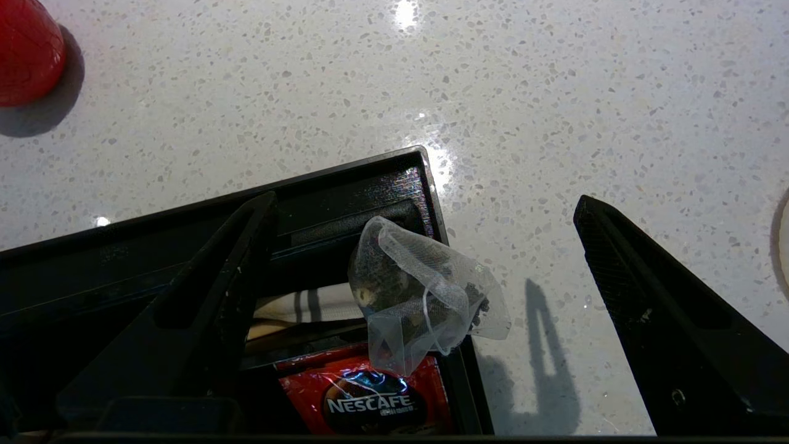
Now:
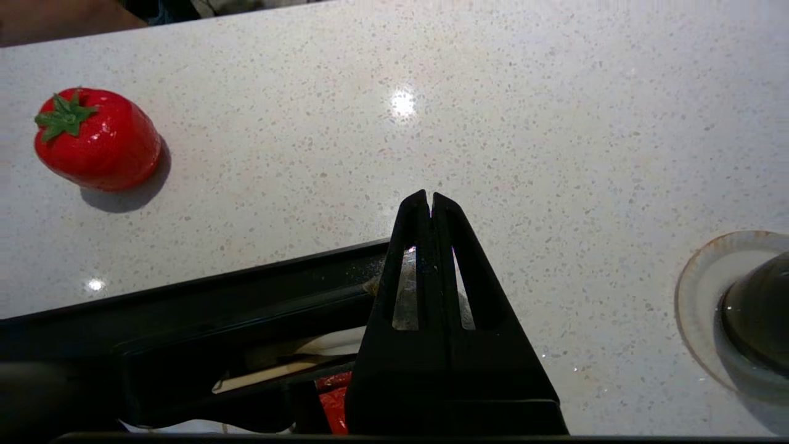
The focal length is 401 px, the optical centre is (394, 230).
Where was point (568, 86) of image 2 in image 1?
out of view
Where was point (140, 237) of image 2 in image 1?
[56, 168]
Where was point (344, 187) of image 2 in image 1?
[315, 90]
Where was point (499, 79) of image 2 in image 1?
out of view
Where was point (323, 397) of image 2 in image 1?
[285, 381]
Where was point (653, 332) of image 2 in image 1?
[737, 274]
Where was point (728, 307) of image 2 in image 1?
out of view
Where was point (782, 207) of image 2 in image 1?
out of view
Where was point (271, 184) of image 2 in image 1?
[218, 89]
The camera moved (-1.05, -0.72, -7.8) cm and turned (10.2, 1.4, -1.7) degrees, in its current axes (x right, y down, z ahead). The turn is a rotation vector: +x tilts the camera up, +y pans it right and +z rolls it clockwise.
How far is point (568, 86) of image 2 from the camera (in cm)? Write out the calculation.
Match in image 1: out of view, so can't triangulate
Depth by eye ~ 34.0 cm
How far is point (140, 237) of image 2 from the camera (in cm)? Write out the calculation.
Match in image 1: (56, 168)
Lens distortion: small
With the camera's turn undone = (56, 168) rotated by (-10.2, -1.4, 1.7) degrees = (45, 229)
Disparity in x = 45 - 140 = -95 px
Pixels from centre = 45 - 394 = -349 px
Depth = (focal length * move right - pixels from centre * move ahead) / disparity = (401 * (-1.05) - (-349) * (-7.8)) / (-95) = (-421.05 - 2722.2) / (-95) = -3143.25 / (-95) = 33.1 cm
